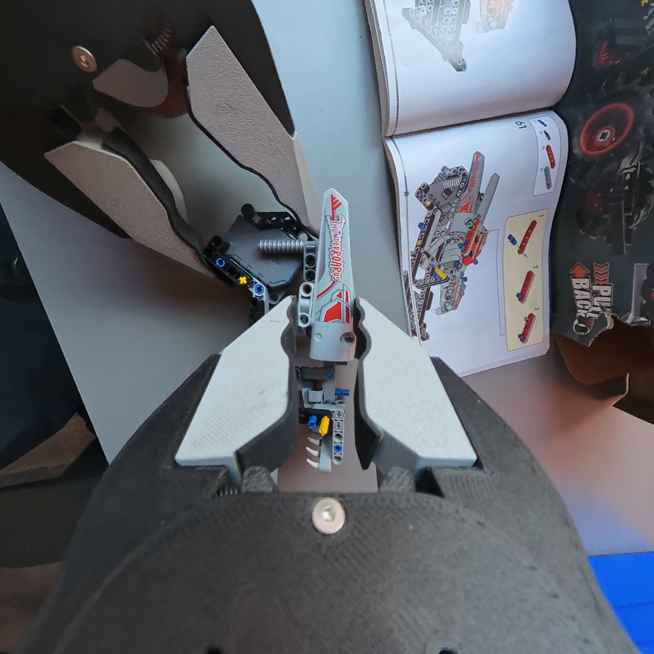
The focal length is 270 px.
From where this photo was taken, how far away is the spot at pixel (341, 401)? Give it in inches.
6.7 in
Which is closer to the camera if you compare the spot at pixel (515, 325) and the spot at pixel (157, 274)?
The spot at pixel (157, 274)
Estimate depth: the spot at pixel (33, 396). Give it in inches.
9.1 in
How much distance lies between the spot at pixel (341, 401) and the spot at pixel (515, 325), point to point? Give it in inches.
6.9 in
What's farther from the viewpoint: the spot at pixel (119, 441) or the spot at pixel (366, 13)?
The spot at pixel (119, 441)
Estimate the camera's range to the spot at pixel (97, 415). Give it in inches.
8.0 in
